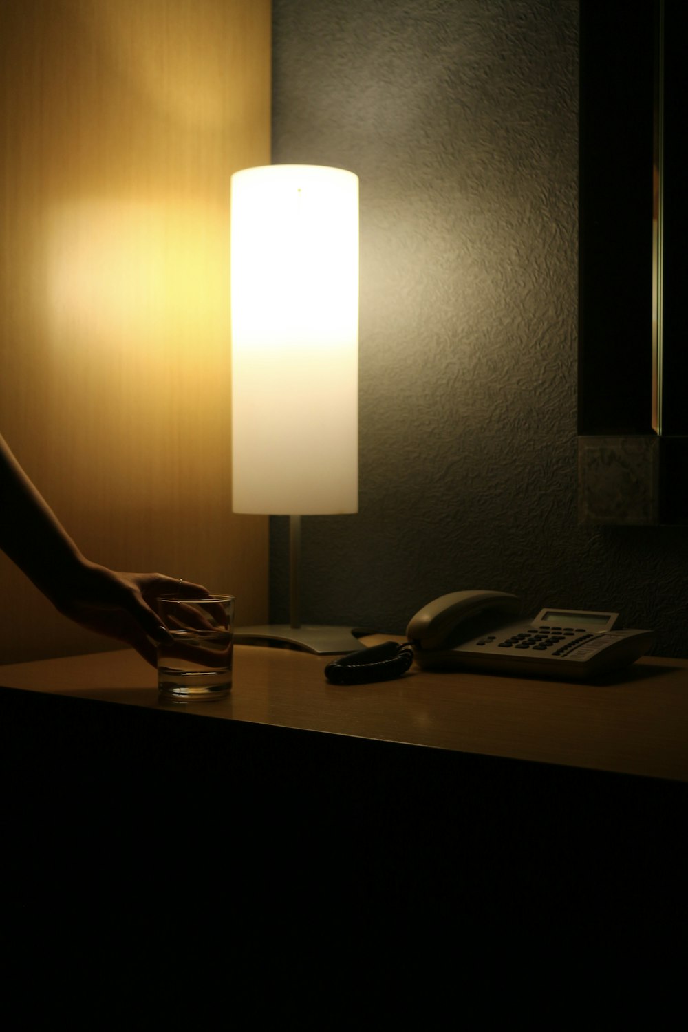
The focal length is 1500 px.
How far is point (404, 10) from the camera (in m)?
1.619
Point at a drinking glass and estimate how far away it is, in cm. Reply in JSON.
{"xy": [196, 647], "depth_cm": 121.1}
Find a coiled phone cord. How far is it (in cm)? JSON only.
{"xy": [370, 664], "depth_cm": 128.2}
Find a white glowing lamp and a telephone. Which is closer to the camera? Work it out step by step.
White glowing lamp: pixel (293, 359), depth ≈ 146.9 cm
Telephone: pixel (520, 639), depth ≈ 133.3 cm
Depths: 133.3 < 146.9
Closer: telephone
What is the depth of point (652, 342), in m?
1.406
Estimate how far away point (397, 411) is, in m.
1.636
